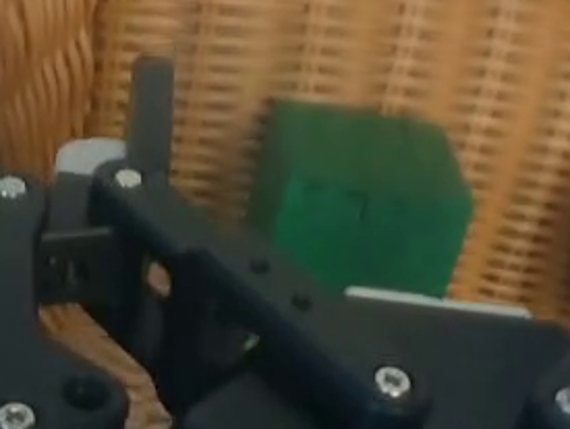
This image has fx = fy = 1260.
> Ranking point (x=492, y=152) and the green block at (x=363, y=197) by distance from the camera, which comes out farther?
Point (x=492, y=152).
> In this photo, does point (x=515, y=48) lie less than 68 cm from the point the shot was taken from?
Yes.
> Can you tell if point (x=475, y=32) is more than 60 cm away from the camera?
No.
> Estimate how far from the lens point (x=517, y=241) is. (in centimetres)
38 cm.
